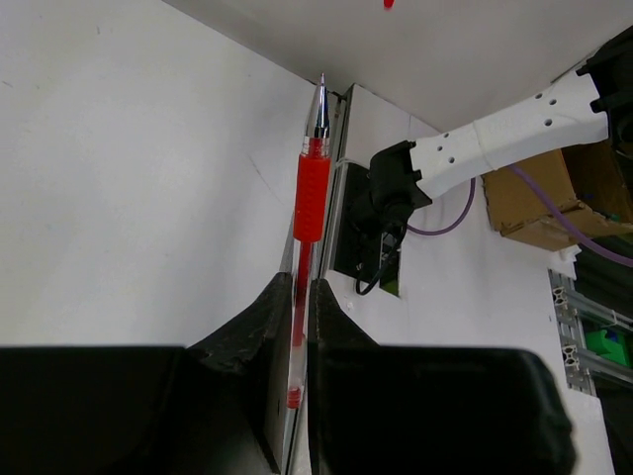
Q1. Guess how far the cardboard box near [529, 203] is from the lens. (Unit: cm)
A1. Depth: 71 centimetres.

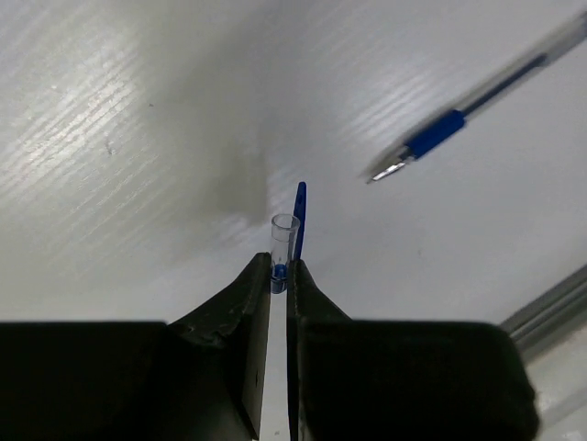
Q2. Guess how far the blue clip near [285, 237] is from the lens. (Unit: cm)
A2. Depth: 14 centimetres.

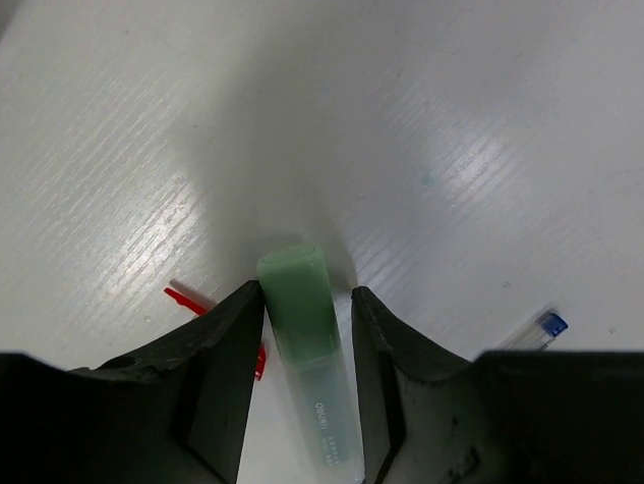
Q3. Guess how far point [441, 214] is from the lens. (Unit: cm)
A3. Depth: 15 centimetres.

